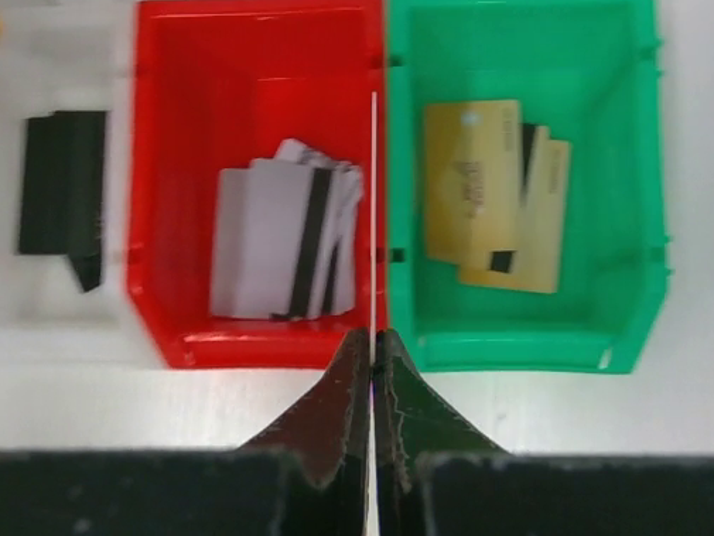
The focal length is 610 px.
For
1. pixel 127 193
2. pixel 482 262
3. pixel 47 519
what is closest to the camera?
pixel 47 519

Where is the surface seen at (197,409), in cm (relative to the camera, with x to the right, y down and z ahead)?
(-9.2, 8.2, 35.7)

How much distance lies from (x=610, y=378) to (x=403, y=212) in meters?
0.16

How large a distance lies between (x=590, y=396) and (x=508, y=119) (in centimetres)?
16.1

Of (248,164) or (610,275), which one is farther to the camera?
(248,164)

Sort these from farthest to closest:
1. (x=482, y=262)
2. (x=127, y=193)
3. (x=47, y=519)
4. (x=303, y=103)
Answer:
(x=303, y=103) → (x=482, y=262) → (x=127, y=193) → (x=47, y=519)

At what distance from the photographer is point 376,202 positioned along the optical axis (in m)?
0.28

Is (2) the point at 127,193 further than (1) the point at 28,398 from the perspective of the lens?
No

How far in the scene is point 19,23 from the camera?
38.9cm

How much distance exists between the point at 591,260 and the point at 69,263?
0.993ft

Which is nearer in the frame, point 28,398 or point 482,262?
point 482,262

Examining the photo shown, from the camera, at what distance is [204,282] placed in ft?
1.14

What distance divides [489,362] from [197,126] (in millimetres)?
202

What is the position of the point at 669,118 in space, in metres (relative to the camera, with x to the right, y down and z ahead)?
(0.176, -0.084, 0.337)

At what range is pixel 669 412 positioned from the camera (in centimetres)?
32.4

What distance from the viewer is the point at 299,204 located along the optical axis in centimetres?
35.2

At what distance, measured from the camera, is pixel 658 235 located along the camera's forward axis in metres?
0.26

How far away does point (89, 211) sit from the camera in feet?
1.22

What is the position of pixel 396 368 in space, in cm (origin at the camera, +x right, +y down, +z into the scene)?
(0.7, 1.9, 11.3)

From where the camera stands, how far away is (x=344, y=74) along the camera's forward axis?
35.7 centimetres

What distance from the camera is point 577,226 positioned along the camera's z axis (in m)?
0.34

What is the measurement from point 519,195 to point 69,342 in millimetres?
258

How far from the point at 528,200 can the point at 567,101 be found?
6.2 cm
